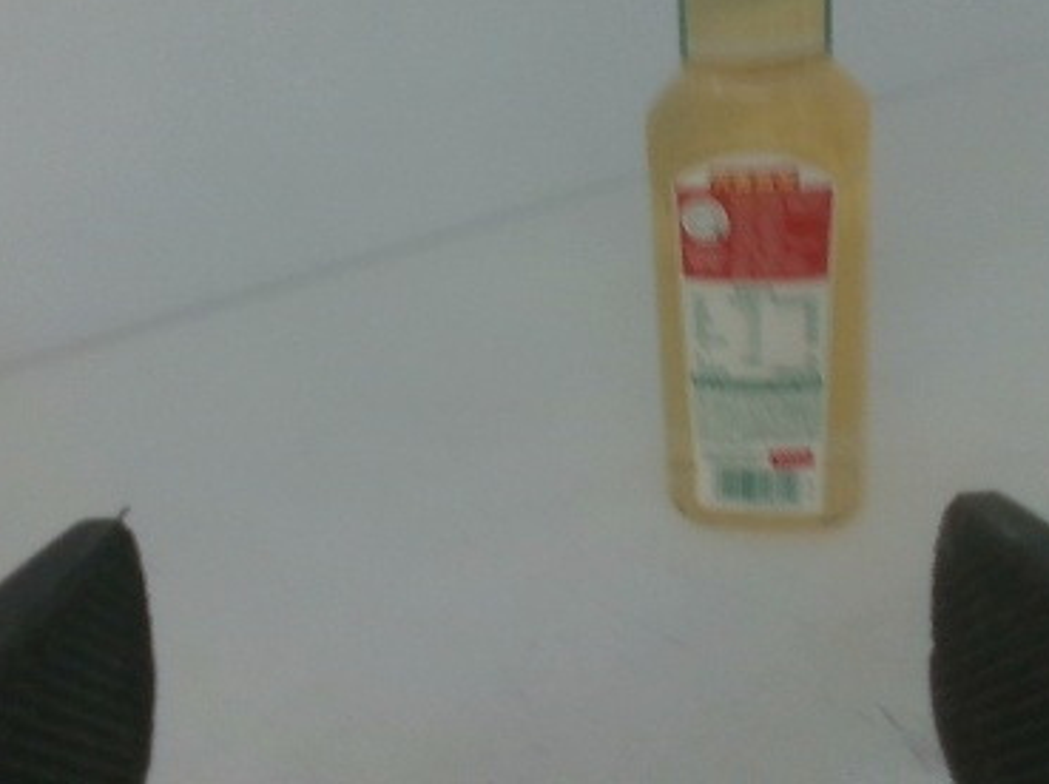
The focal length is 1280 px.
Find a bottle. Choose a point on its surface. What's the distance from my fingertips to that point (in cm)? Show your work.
Where the fingertips would meet: pixel (551, 587), depth ~ 11.9 cm
Bottle: pixel (760, 117), depth ~ 34.0 cm
Ahead = object depth - fingertip depth = 34.0 - 11.9 = 22.1 cm
Right of the fingertips ~ 6.2 cm
Down from the fingertips ~ -7.1 cm
Total distance = sqrt(ahead**2 + right**2 + down**2) = sqrt(22.1**2 + 6.2**2 + (-7.1)**2) = 24.0 cm
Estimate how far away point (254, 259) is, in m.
0.593
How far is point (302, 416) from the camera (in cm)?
49.6
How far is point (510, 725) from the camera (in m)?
0.343
